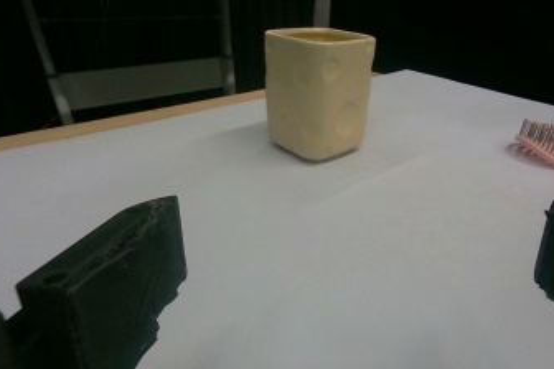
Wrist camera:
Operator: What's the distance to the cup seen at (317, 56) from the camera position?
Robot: 29.1 centimetres.
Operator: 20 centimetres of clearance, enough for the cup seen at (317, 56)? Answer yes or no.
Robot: Yes.
